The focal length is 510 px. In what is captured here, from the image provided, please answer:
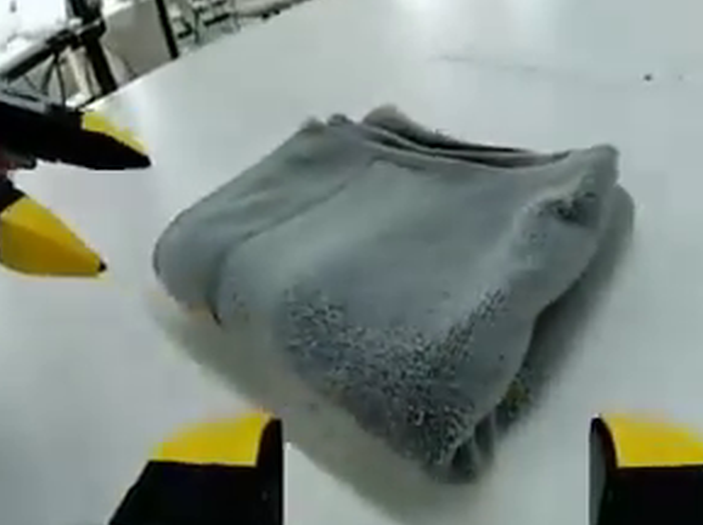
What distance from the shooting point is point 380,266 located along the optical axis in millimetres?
204

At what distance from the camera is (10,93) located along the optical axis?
0.23 metres

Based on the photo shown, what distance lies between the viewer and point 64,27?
0.66 m

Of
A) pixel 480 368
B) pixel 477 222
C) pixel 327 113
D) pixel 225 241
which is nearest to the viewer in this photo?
pixel 480 368

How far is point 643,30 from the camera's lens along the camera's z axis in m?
0.46

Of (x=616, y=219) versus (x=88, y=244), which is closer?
(x=616, y=219)

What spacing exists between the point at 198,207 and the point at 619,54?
1.333 feet

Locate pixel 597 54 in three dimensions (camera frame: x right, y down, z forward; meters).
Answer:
(0.235, -0.198, 0.426)

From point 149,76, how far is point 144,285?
1.803 feet

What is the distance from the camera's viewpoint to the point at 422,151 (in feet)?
0.89

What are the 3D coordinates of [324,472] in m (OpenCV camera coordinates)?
(-0.012, 0.083, 0.191)

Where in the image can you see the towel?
(397, 258)

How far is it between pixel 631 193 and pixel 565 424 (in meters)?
0.16

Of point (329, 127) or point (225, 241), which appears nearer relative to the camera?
point (225, 241)

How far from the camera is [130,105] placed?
0.63 metres

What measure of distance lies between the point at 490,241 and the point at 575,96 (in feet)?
0.80

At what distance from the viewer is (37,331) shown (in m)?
0.30

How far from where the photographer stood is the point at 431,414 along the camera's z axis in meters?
0.16
